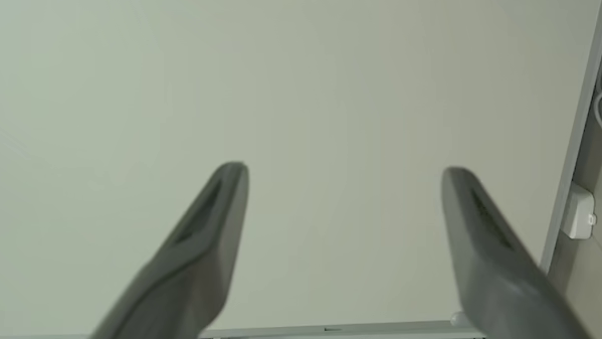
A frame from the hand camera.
Operator: does the camera sit more than 40 centimetres from pixel (350, 135)
Robot: Yes
Operator: How far away does pixel (330, 240) sit from the point where this was shot, in cm? Say it as you would aloud.
Robot: Ninety-one centimetres
Operator: Going by depth from the camera, is pixel (567, 276) the nearer one relative to pixel (360, 98)?
Robot: No
Operator: 160 centimetres: is pixel (91, 170) farther than that from the camera?
Robot: No
Operator: I want to know how far pixel (140, 298) is from the camera. Answer in cm. Say it as you would aloud.
Robot: Eight centimetres
Operator: So how far away from us is pixel (555, 175) in this picture, in cm? Say it as you would aloud.
Robot: Eighty-three centimetres
Operator: If you stretched a string from pixel (91, 170) straight to pixel (567, 276), how long would it be, in cm? Say it as you would aloud.
Robot: Ninety-four centimetres
